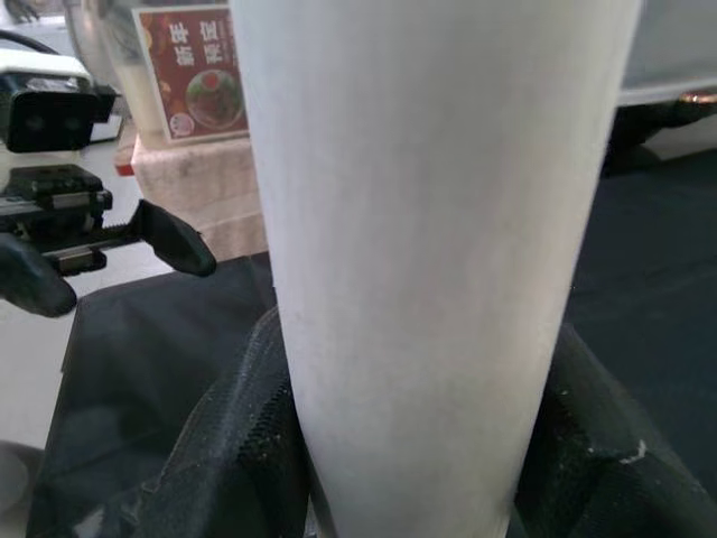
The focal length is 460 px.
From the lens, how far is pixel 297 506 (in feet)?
0.218

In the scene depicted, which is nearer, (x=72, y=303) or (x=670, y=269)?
(x=72, y=303)

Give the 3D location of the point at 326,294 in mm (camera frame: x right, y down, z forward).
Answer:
(-4, 3, 52)

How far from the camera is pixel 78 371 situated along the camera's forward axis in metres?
0.348

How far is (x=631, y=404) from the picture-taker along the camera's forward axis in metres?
0.063

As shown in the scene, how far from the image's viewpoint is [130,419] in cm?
30.5

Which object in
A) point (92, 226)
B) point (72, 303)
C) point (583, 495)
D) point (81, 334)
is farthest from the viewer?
point (81, 334)

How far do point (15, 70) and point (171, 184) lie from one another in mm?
261

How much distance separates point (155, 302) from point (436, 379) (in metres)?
0.422

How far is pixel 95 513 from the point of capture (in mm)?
252

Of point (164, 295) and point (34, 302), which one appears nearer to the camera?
point (34, 302)

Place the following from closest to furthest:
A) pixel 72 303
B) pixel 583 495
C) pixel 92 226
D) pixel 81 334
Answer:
1. pixel 583 495
2. pixel 72 303
3. pixel 92 226
4. pixel 81 334

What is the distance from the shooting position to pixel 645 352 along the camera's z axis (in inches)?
13.23

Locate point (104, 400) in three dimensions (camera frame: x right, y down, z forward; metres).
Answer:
(-0.185, 0.095, 0.321)

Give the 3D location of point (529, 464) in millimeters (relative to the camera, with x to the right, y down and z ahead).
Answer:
(25, 30, 68)

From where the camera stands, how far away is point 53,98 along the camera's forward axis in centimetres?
23.2

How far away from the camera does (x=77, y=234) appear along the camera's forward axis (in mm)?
264

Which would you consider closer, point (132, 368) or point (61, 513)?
point (61, 513)

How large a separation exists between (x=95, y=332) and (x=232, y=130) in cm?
24.1

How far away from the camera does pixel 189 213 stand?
1.718 ft

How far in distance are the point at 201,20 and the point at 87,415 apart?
1.069ft

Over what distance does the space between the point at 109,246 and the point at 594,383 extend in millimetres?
290

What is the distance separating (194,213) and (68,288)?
33.8 cm
